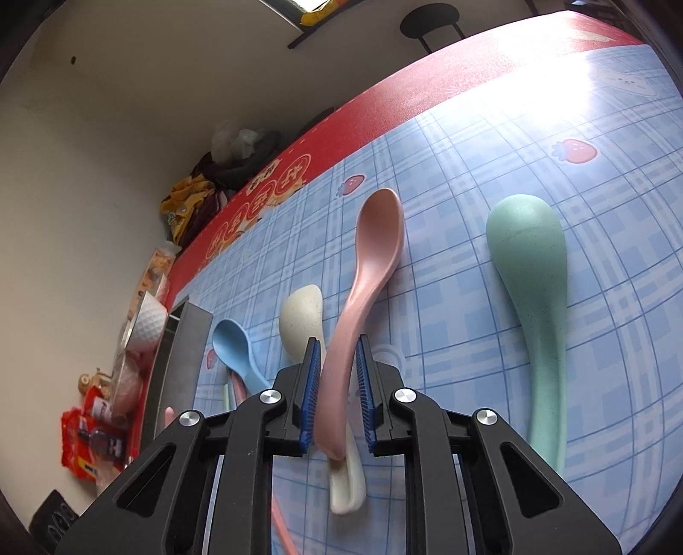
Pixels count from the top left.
Input: Which is the closer of the two, the surface at 188,408 or the surface at 297,145?
Output: The surface at 188,408.
Input: dist the surface at 342,403 to the surface at 188,408, in millimeters? Roughly is fine.
Output: 229 mm.
Input: Straight-line distance, the surface at 357,242 to the surface at 474,275, in millimeters? Roughly is fine.
Output: 68 mm.
Input: Give an estimate of the distance between the surface at 169,290 and the surface at 297,145. [millimeters] Roughly is fine.
Output: 496 mm.
